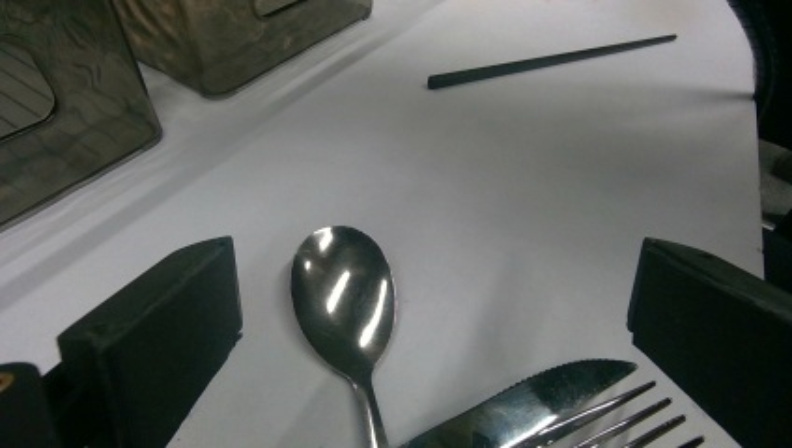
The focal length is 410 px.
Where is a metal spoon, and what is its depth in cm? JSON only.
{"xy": [344, 295], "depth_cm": 13.7}
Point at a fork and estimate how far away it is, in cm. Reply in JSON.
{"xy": [626, 420], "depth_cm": 12.9}
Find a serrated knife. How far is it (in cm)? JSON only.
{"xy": [533, 396], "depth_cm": 12.8}
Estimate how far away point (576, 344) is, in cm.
14.6
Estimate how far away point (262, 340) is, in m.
0.133
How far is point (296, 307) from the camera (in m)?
0.135
